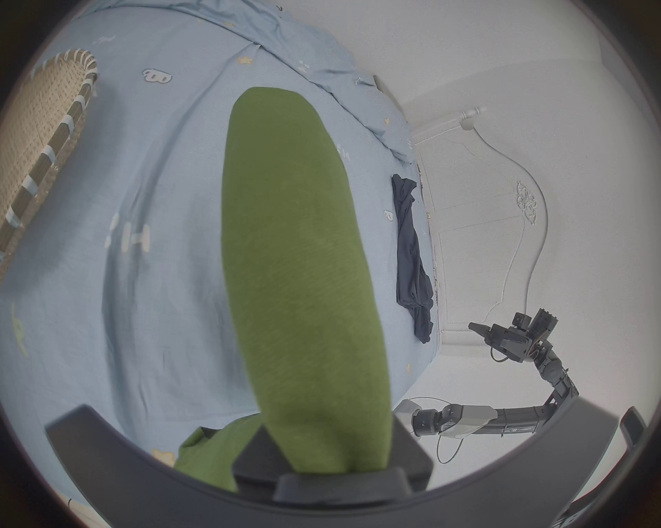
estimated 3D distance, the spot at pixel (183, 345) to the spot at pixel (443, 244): 1.083 meters
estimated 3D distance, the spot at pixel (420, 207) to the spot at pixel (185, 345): 1.013 meters
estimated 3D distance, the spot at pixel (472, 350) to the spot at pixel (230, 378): 1.019 meters
